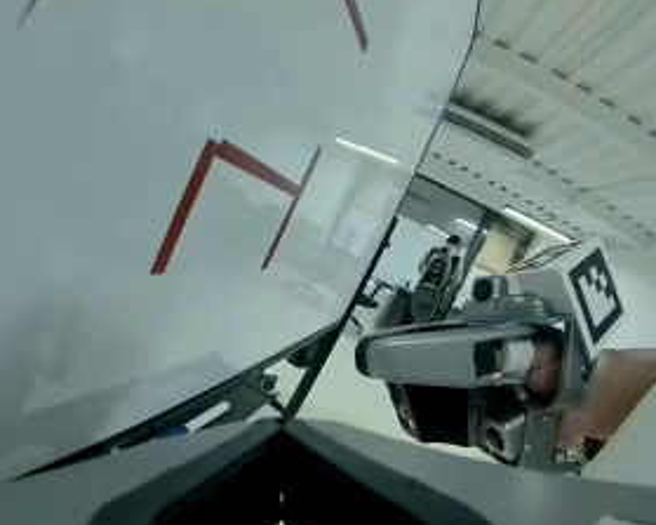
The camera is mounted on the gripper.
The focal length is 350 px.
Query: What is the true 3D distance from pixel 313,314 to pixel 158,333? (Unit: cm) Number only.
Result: 41.5
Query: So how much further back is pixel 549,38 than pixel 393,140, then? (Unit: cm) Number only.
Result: 148.2
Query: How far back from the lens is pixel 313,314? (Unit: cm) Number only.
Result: 61.5
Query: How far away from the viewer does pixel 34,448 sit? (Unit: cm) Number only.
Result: 14.2
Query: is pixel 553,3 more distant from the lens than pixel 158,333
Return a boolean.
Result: true
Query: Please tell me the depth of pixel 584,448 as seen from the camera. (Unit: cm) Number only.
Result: 23.1
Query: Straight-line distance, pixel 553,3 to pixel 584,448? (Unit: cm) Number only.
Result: 254.5
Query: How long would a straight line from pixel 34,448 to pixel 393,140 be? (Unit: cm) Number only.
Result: 56.8
